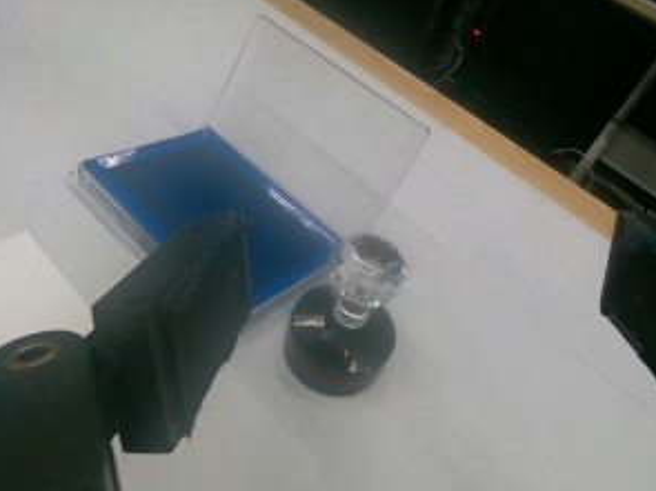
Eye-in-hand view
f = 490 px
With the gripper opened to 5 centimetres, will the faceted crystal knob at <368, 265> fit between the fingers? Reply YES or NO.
YES
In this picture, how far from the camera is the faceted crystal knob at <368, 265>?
The depth is 200 millimetres.
